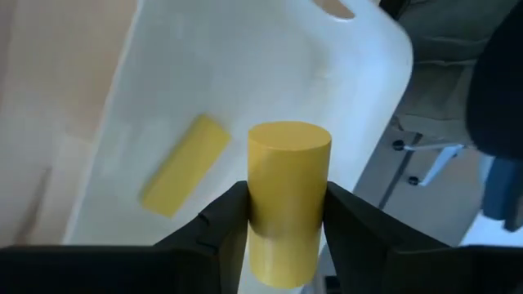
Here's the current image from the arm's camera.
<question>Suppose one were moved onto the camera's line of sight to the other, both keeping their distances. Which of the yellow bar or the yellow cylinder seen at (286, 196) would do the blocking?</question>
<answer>the yellow cylinder</answer>
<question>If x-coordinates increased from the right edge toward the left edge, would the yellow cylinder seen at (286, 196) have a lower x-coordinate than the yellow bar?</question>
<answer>yes</answer>
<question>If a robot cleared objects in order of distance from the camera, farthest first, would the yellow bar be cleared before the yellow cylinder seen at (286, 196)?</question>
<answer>yes</answer>
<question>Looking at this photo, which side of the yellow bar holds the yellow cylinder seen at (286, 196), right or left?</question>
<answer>right</answer>
